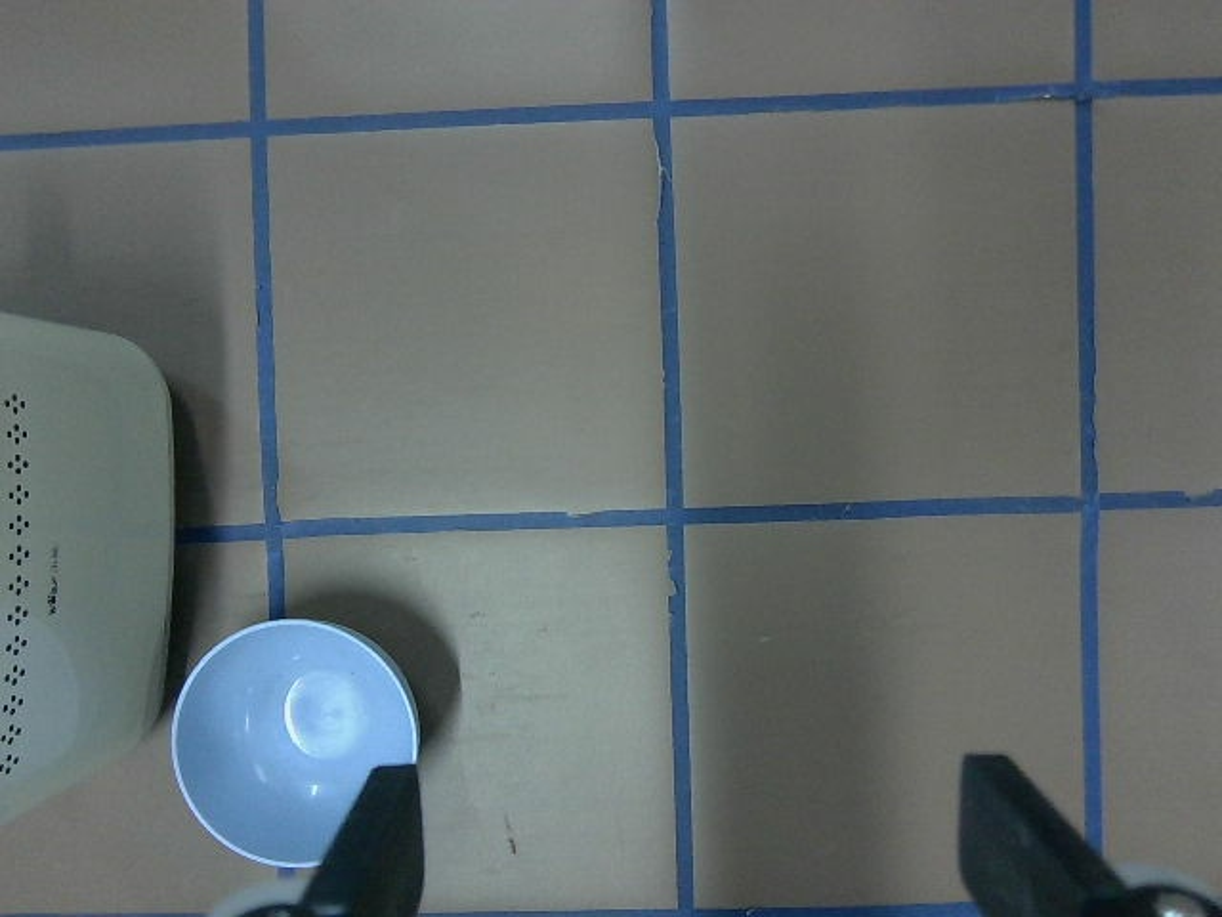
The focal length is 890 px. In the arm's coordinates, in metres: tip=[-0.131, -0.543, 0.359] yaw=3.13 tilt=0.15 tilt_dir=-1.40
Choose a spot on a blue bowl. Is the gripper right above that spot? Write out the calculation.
Blue bowl: pixel (294, 707)
Spot straight below the gripper: (660, 576)
Error right in the image ≈ -0.222 m
Error up in the image ≈ -0.076 m
Image right, in the arm's axes = (cos(yaw), sin(yaw)) = (cos(3.13), sin(3.13)) = (-1.000, 0.012)
Image up, in the arm's axes = (-sin(yaw), cos(yaw)) = (-0.012, -1.000)
Move = error right * image right + error up * image up = -0.222 * (-1.000, 0.012) + (-0.076) * (-0.012, -1.000) = (0.223, 0.073) m
New position = tip + move = (-0.131, -0.543) + (0.223, 0.073) = (0.092, -0.470) m
Distance to move = sqrt(0.223^2 + 0.073^2) = 0.235 m
Lined up (within 0.02 m)? 0.235 >= 0.02, so no
